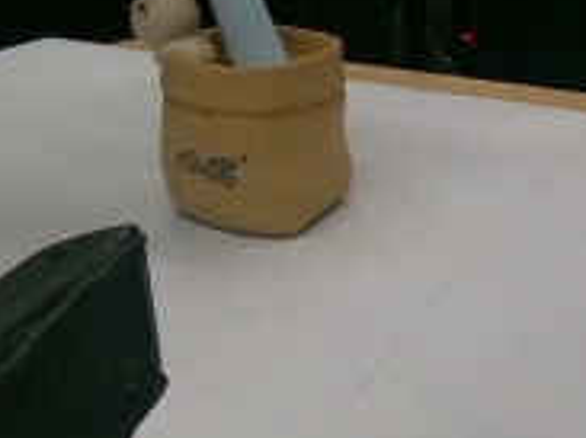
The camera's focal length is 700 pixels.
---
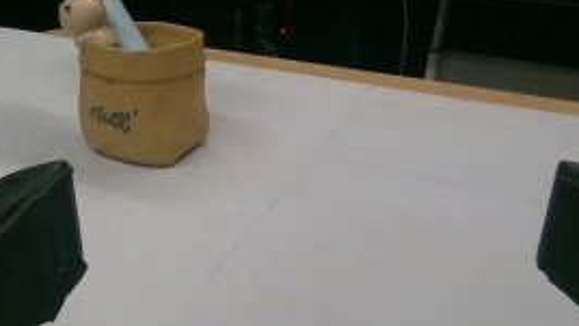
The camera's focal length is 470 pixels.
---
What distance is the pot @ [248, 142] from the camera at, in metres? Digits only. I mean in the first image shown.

0.291

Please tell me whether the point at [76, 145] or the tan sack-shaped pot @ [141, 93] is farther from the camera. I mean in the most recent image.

point at [76, 145]

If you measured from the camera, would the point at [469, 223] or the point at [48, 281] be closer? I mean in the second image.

point at [48, 281]

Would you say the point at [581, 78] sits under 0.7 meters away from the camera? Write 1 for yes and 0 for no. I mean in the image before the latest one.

0

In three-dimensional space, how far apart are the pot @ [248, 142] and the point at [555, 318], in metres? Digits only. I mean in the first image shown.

0.140

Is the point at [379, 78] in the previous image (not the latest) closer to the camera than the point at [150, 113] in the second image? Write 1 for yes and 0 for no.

0

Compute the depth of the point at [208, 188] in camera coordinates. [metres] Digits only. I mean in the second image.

0.277

